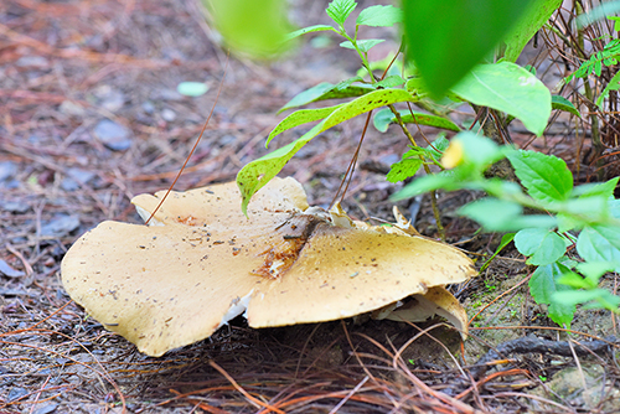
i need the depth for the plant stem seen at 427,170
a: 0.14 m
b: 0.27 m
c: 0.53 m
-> b
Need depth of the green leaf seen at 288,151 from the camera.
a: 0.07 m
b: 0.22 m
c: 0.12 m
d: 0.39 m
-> b
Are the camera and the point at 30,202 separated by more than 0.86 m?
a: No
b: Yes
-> a
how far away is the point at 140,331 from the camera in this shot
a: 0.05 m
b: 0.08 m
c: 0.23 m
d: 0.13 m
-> c
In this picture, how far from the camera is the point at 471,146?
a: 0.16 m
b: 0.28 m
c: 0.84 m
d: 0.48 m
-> a
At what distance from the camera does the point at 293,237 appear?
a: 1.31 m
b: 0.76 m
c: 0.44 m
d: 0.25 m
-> d
